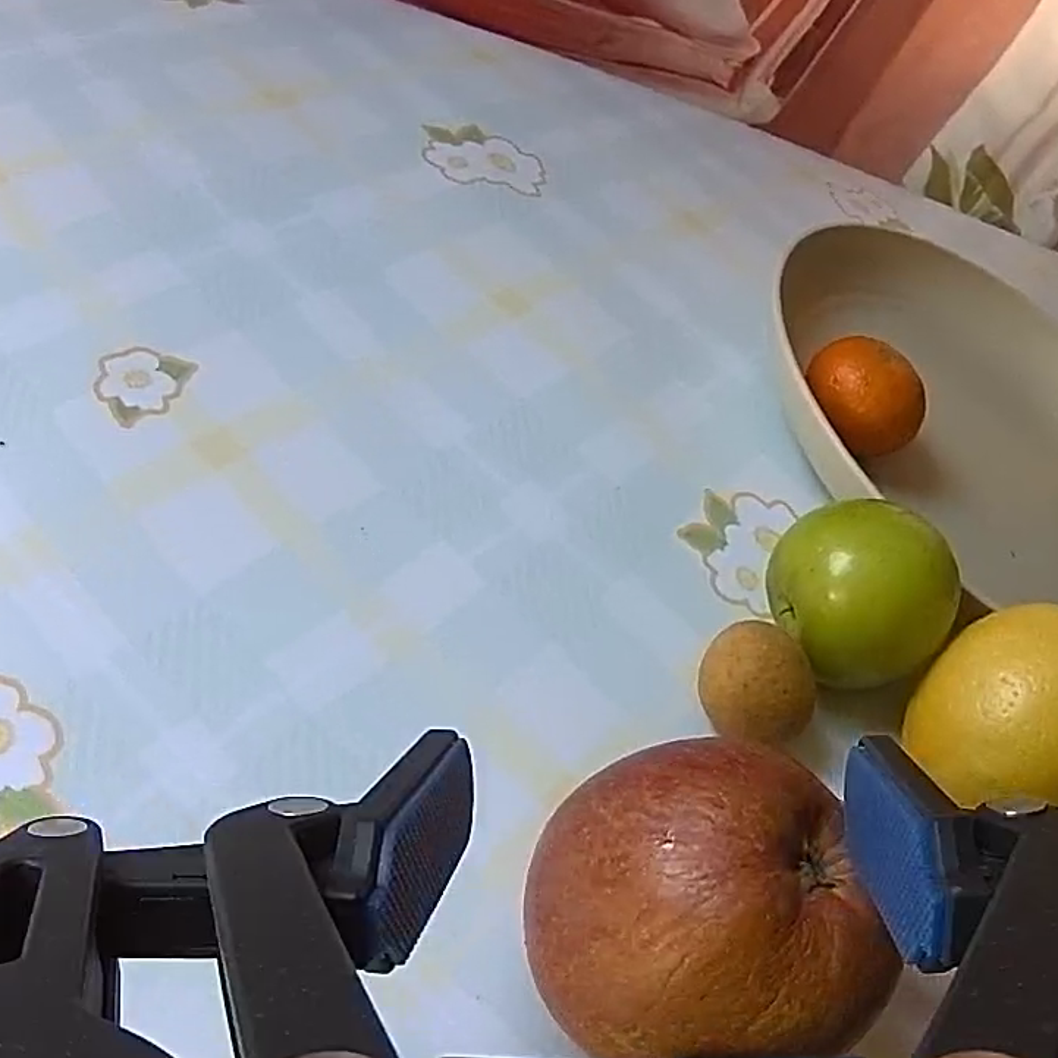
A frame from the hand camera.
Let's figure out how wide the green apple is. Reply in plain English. I'd say 1.7 in.
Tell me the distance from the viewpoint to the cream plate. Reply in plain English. 16.4 in.
